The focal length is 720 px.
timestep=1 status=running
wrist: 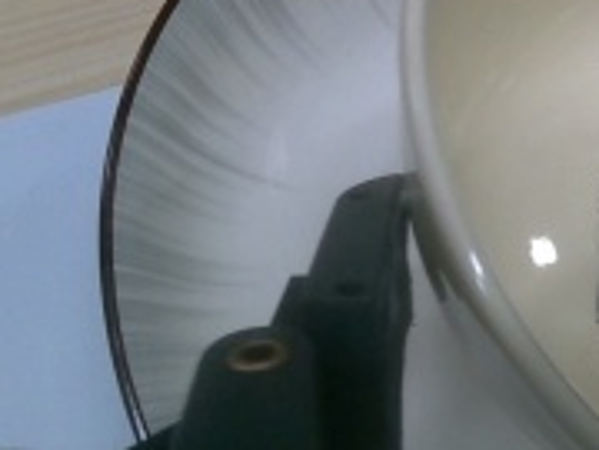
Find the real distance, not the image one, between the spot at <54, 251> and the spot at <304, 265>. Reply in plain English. Around 4.7cm, point to point.
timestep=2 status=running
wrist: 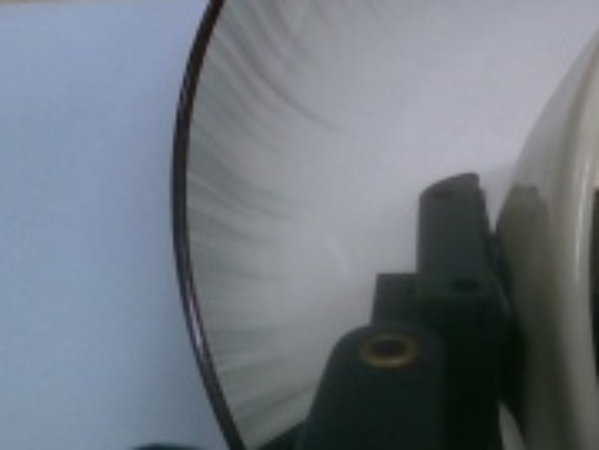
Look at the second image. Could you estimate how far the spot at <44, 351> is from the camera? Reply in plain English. 13.0cm from the camera.
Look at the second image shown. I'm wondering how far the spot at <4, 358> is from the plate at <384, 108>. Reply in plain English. It comes to 7.9cm.
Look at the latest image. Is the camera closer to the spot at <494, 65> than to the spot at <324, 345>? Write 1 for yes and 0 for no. 0
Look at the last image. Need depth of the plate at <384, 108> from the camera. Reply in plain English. That's 14.5cm.
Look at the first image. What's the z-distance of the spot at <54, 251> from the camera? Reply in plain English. 14.7cm, roughly.
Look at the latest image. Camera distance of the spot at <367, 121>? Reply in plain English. I'd estimate 14.3cm.
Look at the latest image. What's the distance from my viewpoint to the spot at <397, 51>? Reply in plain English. About 14.7cm from the camera.
